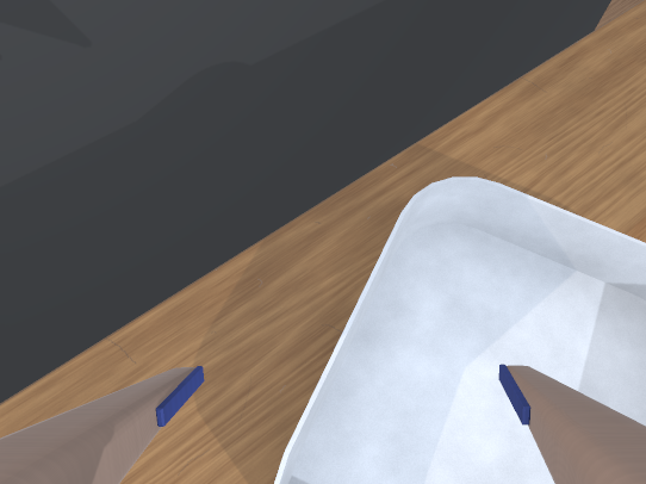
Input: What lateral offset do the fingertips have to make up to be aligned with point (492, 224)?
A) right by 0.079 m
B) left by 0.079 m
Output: A)
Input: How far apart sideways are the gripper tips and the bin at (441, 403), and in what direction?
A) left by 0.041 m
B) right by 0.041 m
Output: B)
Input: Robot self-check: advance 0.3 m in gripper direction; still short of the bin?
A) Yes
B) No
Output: B)
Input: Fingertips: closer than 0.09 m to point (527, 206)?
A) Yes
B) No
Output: B)
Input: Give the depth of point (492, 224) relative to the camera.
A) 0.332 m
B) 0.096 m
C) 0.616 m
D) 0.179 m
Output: A)
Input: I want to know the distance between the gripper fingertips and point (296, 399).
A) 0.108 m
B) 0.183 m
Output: B)
